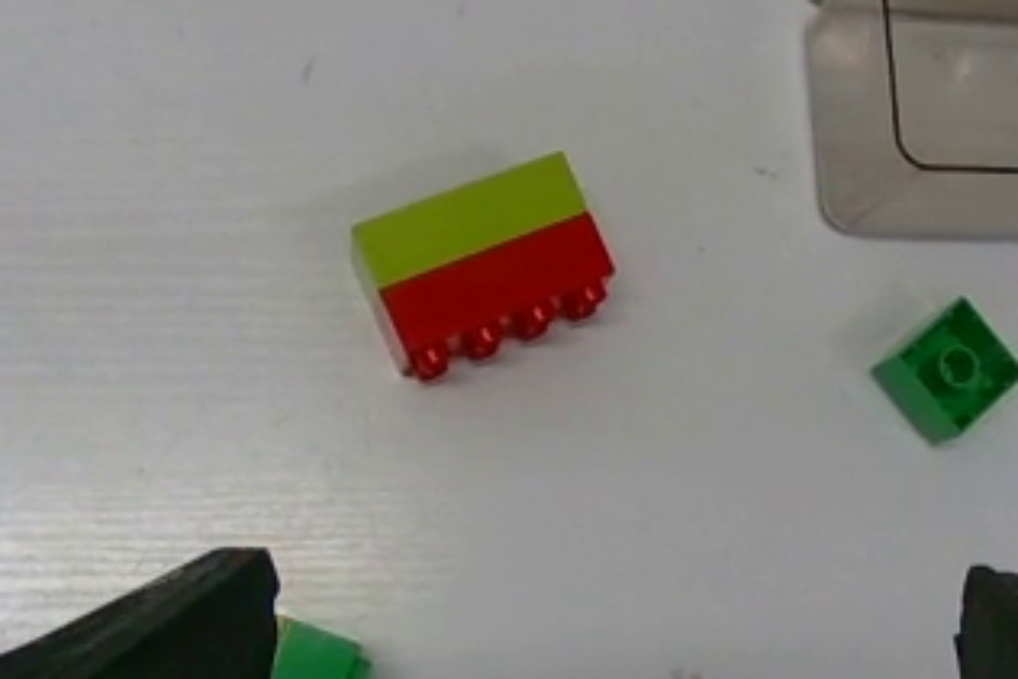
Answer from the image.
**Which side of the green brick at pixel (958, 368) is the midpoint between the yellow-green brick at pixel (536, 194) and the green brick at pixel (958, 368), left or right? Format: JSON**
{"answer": "left"}

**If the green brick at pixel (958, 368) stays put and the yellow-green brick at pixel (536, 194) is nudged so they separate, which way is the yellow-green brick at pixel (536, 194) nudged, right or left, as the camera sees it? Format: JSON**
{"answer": "left"}

